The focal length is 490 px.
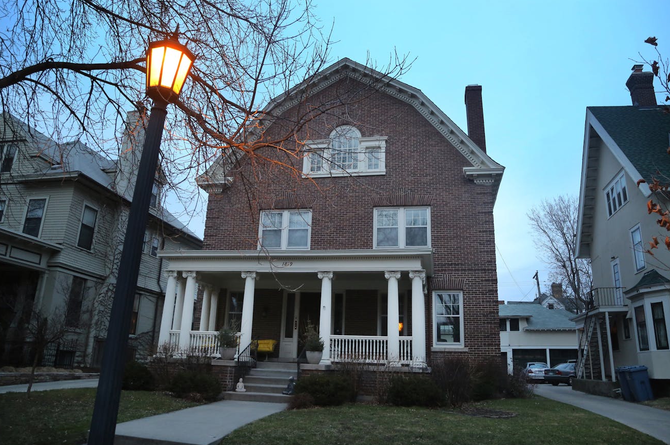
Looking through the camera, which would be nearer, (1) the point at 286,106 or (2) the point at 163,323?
(2) the point at 163,323

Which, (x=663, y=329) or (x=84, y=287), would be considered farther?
(x=84, y=287)

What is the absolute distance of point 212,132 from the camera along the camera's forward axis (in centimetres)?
671

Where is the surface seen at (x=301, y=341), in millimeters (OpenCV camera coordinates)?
(-1067, 3833, 15904)

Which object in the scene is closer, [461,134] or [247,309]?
[247,309]

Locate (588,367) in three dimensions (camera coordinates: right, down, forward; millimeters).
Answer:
(10895, 6208, 20920)

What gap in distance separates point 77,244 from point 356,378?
553 inches

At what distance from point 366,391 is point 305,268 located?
12.5ft

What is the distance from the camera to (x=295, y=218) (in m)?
17.5

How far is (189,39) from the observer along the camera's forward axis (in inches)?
246

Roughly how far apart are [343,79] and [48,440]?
14599 millimetres

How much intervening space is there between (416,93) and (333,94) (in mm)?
2993

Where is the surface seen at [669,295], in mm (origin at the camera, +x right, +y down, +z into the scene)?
(10897, 2390, 15816)

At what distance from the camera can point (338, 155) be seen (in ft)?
58.2

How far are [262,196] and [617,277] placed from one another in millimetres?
17307

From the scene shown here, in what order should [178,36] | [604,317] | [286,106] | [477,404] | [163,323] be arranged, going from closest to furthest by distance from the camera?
[178,36] → [477,404] → [163,323] → [286,106] → [604,317]

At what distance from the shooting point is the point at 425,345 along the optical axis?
45.0ft

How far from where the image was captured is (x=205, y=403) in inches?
445

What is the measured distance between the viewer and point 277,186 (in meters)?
17.8

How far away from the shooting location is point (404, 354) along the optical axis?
44.6 ft

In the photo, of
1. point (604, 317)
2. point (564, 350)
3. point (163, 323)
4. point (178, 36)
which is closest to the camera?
point (178, 36)

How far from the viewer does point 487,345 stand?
14.9m

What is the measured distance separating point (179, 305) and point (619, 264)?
57.2 ft
